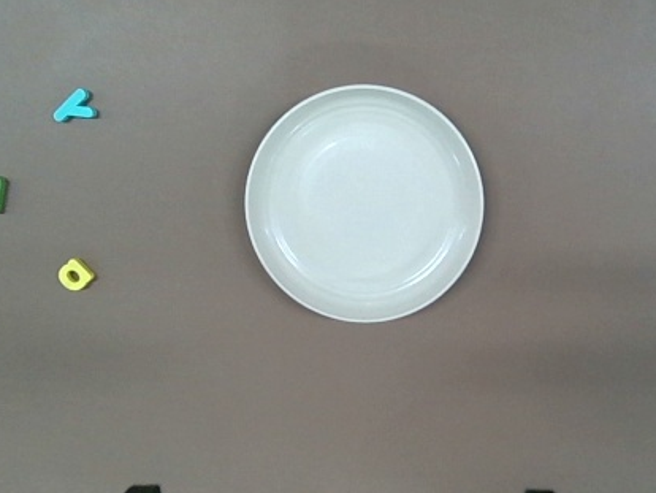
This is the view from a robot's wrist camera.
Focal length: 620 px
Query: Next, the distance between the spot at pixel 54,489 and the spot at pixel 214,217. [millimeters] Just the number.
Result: 320
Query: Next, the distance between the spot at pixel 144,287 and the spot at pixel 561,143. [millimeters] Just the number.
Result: 388
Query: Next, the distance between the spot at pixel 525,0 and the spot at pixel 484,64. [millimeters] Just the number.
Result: 59
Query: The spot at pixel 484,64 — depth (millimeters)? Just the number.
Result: 505
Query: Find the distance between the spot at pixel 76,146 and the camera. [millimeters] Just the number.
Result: 547
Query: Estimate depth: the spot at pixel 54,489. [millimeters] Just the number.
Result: 615
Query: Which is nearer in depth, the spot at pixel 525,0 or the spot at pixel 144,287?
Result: spot at pixel 525,0
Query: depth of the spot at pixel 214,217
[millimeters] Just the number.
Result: 550
